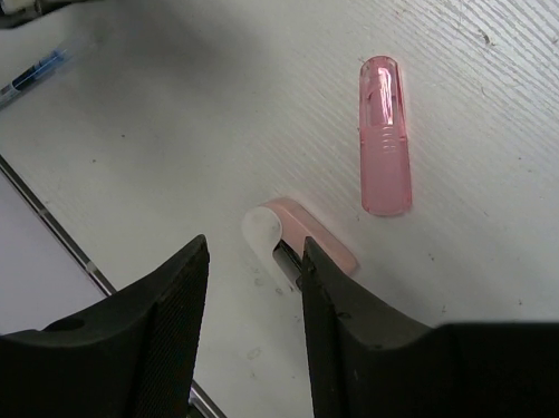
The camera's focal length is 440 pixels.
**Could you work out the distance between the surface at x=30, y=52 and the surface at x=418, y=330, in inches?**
14.3 in

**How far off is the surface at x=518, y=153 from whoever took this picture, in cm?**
22.2 cm

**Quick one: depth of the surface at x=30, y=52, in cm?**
33.1 cm

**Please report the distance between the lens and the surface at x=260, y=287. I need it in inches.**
11.5 in

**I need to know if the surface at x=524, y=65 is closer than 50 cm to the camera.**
yes

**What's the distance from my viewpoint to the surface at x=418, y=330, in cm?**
7.9 cm

